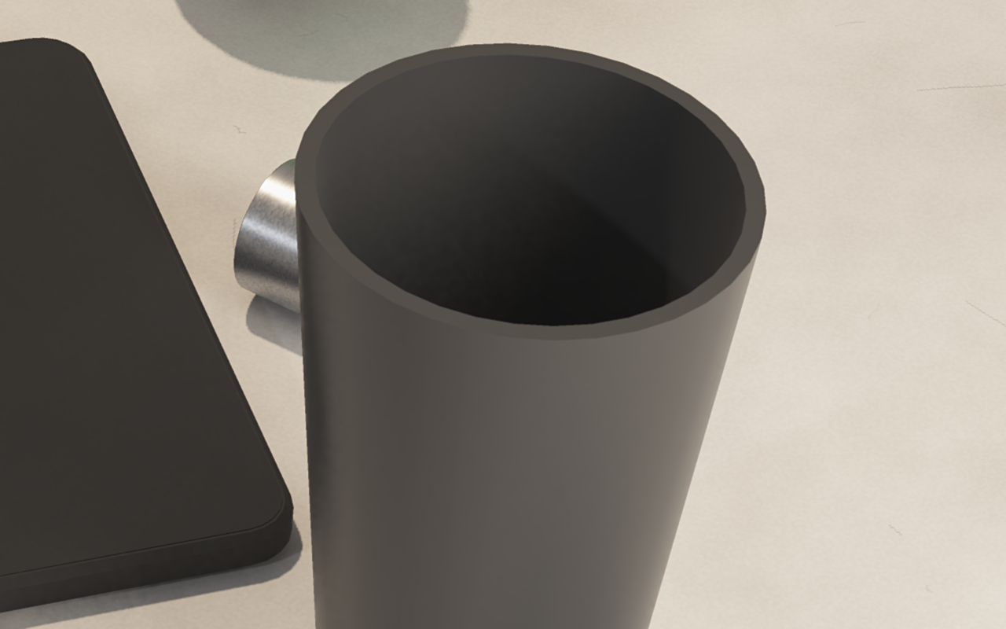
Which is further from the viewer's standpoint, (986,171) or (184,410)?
(986,171)

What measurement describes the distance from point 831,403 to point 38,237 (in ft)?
0.485

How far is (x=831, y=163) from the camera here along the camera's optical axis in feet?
2.505

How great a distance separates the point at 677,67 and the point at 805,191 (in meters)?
0.044

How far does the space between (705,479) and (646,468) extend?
0.123m

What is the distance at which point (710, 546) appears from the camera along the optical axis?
2.221ft

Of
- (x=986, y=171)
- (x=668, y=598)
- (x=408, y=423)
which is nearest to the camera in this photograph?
(x=408, y=423)

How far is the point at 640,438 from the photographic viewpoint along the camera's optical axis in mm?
561

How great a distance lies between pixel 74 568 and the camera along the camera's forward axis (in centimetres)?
64.8

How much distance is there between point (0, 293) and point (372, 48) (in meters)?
0.114

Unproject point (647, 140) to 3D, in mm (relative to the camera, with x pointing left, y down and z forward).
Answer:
(-22, -26, 591)

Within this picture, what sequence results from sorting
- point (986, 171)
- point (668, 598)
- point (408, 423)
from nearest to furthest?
point (408, 423) < point (668, 598) < point (986, 171)

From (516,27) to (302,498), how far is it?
0.148 m

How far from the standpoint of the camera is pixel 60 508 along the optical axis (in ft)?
2.159

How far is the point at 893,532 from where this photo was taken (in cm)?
68.4

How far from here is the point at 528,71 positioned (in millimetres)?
591

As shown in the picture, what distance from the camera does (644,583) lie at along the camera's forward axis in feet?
1.947

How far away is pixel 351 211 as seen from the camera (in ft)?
1.930

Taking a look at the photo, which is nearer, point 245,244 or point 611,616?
point 611,616

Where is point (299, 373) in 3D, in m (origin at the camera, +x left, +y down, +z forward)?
(0.037, 0.011, 0.702)

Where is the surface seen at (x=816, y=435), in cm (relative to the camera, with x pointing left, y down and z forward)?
(-5.7, 2.2, 70.2)

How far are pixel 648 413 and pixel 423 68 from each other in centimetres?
6.7
